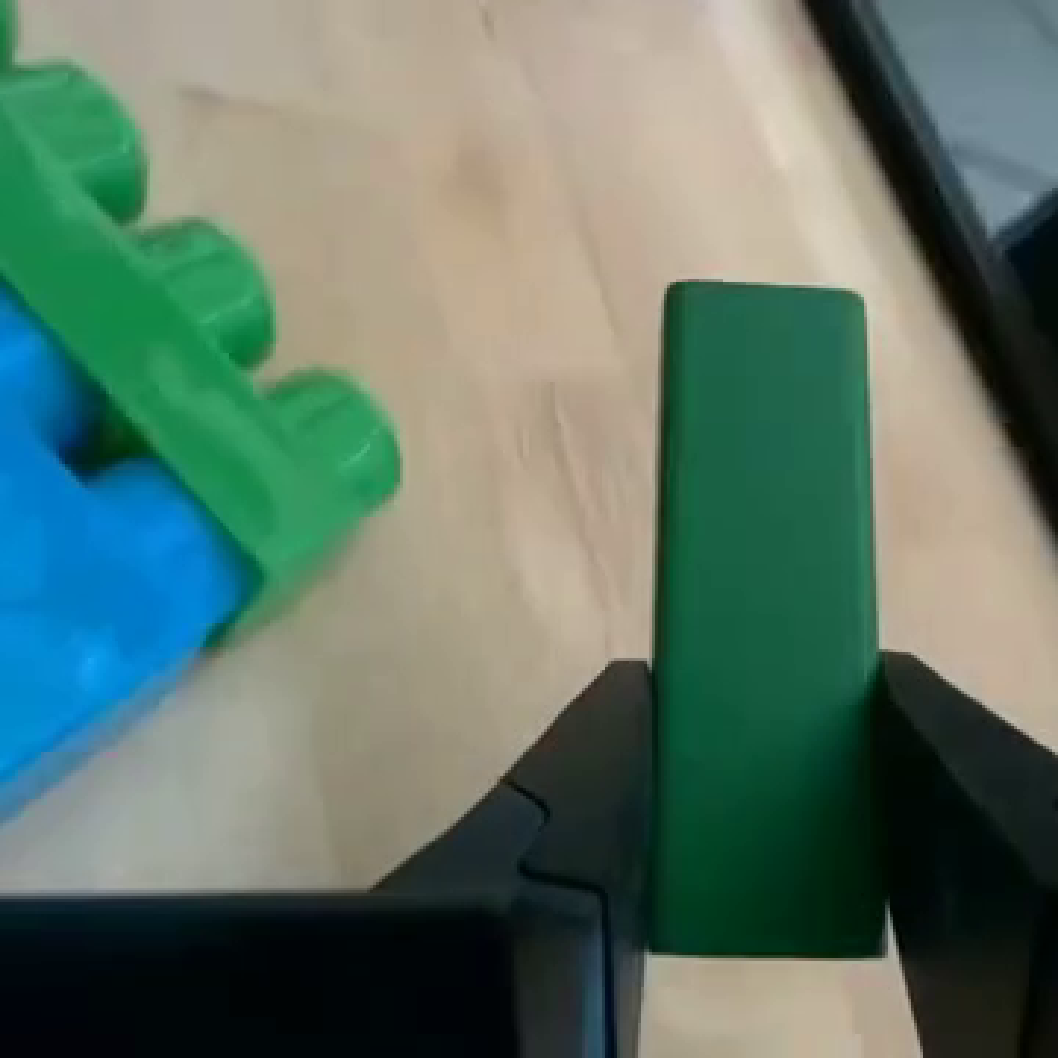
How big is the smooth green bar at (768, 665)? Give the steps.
Real size ≈ 7.3 cm
Endpoints: (768, 289), (768, 953)
Size in the image = 953 - 289 = 664 px
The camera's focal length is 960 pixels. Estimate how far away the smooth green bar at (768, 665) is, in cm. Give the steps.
Distance from the camera = focal length * real size / size in the image = 960 * 7.3 / 664 = 10.6 cm
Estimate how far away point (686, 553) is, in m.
0.104
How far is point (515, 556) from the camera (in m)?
0.193
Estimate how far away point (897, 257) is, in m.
0.347
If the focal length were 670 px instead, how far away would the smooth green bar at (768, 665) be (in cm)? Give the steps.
Distance from the camera = focal length * real size / size in the image = 670 * 7.3 / 664 = 7.4 cm
